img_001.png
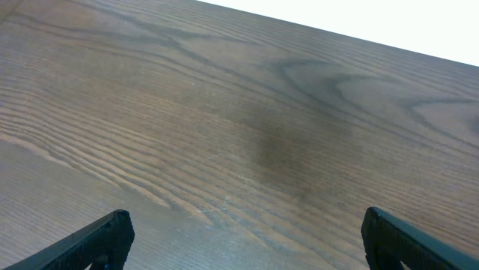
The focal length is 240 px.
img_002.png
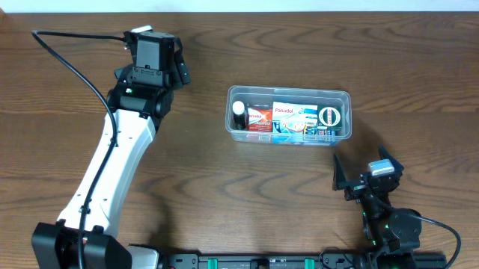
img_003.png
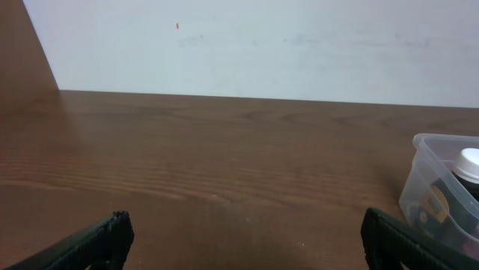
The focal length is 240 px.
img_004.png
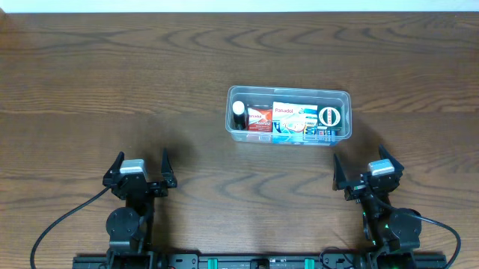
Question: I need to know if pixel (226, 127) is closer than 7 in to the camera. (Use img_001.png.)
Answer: nope

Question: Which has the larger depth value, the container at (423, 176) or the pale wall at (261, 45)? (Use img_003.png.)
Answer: the pale wall

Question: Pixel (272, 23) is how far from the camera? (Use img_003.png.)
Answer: 20.8 in

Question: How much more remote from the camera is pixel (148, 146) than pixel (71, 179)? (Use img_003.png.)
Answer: 3.0 in

